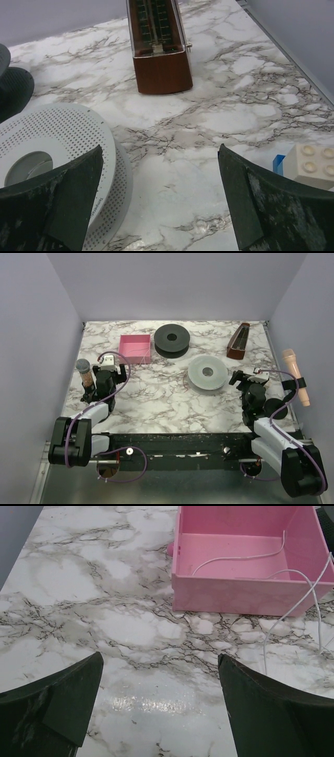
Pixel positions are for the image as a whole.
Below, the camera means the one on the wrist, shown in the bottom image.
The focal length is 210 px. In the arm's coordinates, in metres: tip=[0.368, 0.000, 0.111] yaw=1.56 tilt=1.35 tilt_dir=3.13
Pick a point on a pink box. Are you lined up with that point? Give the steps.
Pink box: at (245, 568)
Spot straight below the gripper: (163, 688)
Offset right in the image ≈ 0.120 m
Offset up in the image ≈ 0.167 m
Image right, in the arm's axes = (cos(yaw), sin(yaw)) = (cos(1.56), sin(1.56)) = (0.011, 1.000)
Image up, in the arm's axes = (-sin(yaw), cos(yaw)) = (-1.000, 0.011)
Move = offset right × image right + offset up × image up = 0.120 × (0.011, 1.000) + 0.167 × (-1.000, 0.011) = (-0.166, 0.122) m
Target = tip + move = (0.368, 0.000) + (-0.166, 0.122) = (0.202, 0.122) m
Length of the move = √((-0.166)² + 0.122²) = 0.206 m
Lined up (within 0.02 m)? 0.206 ≥ 0.02, so no
